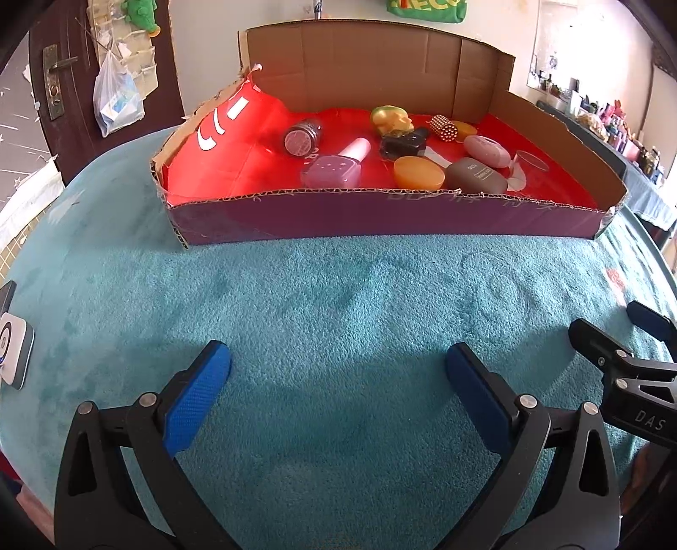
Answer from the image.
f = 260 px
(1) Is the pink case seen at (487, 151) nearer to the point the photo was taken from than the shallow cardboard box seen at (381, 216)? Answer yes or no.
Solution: no
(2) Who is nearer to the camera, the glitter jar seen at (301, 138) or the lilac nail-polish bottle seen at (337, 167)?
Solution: the lilac nail-polish bottle
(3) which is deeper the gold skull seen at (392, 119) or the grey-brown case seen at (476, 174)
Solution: the gold skull
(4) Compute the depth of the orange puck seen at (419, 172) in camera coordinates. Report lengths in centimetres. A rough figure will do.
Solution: ~16 centimetres
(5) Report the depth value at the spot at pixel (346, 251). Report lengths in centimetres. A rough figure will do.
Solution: ~15 centimetres
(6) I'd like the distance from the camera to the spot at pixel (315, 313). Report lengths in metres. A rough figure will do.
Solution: ~0.12 metres
